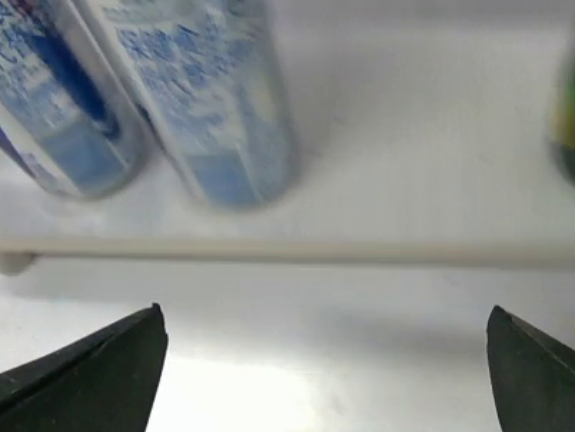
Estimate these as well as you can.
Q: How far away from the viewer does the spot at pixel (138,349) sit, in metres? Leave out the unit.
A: 0.133
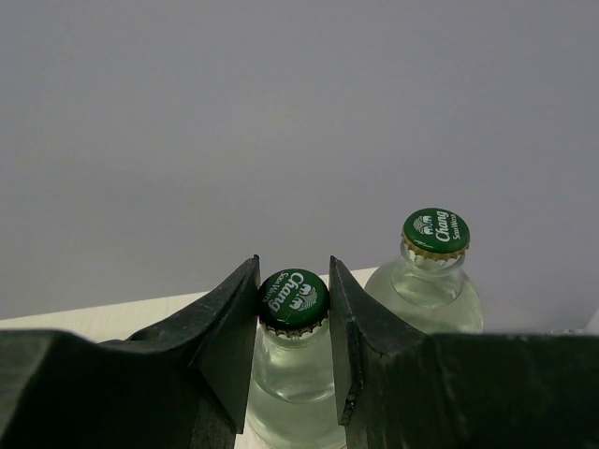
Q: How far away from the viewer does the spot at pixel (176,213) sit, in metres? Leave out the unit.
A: 0.456
